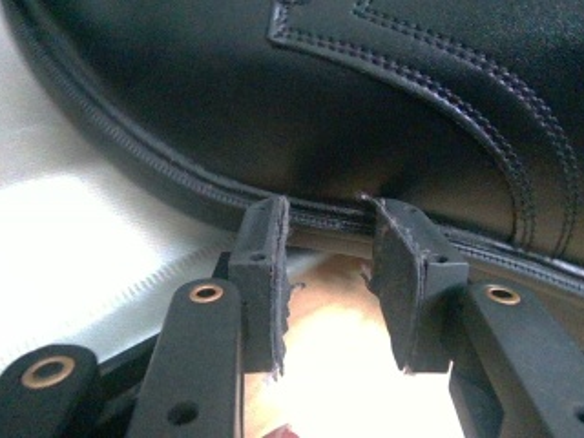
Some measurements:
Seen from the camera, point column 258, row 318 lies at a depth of 7.6 centimeters.
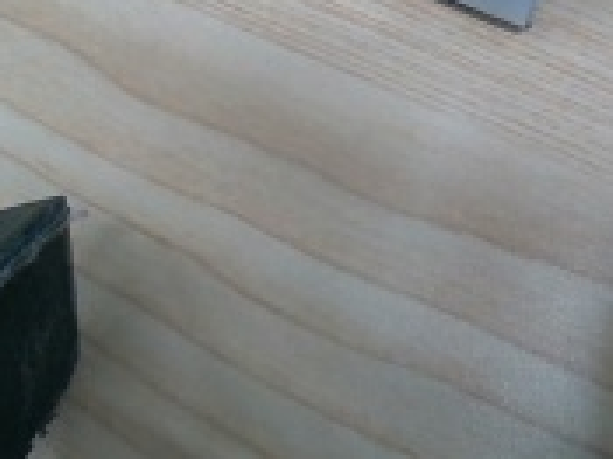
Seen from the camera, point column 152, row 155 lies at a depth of 11.9 centimeters.
